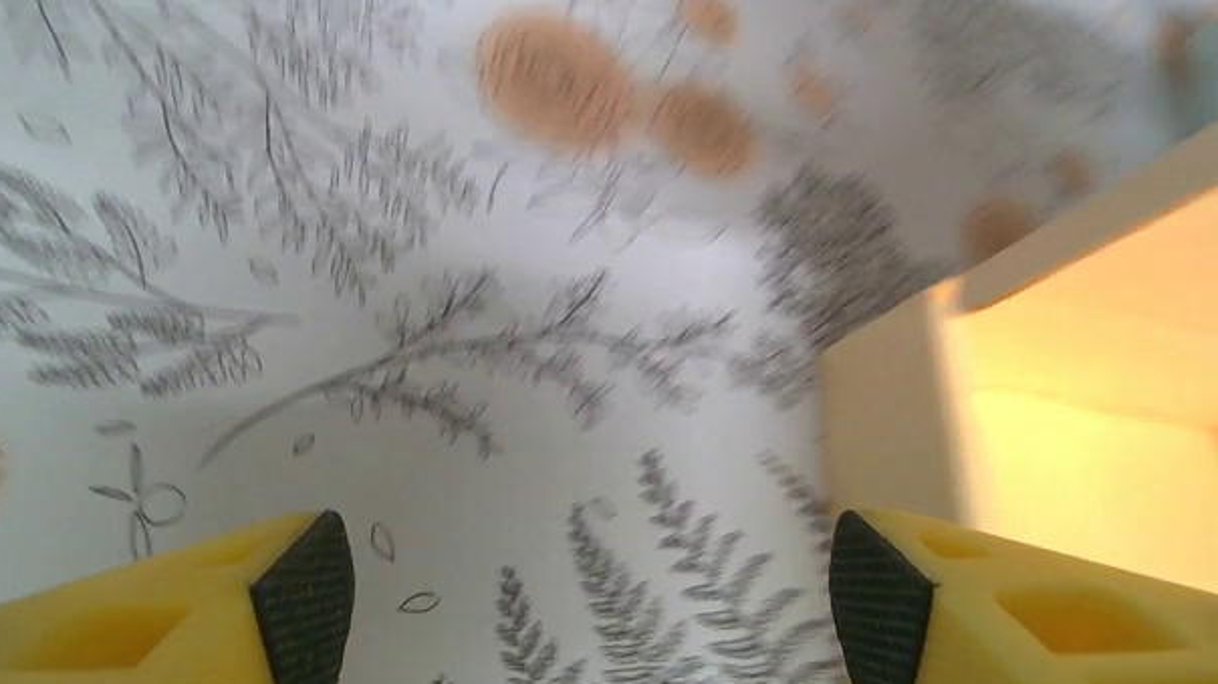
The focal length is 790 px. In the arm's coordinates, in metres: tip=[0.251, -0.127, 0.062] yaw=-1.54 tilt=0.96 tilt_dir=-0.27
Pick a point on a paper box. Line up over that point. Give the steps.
Paper box: at (1031, 404)
Spot straight below the gripper: (472, 576)
Error right in the picture ~ 0.150 m
Error up in the picture ~ 0.044 m
Picture right, in the arm's axes = (cos(yaw), sin(yaw)) = (cos(-1.54), sin(-1.54)) = (0.031, -1.000)
Picture up, in the arm's axes = (-sin(yaw), cos(yaw)) = (1.000, 0.031)
Move = error right * picture right + error up * picture up = 0.150 * (0.031, -1.000) + 0.044 * (1.000, 0.031) = (0.049, -0.149) m
Target = tip + move = (0.251, -0.127) + (0.049, -0.149) = (0.300, -0.276) m
Length of the move = sqrt(0.049**2 + (-0.149)**2) = 0.157 m
Lined up already (within 0.02 m)? 0.157 >= 0.02, so no
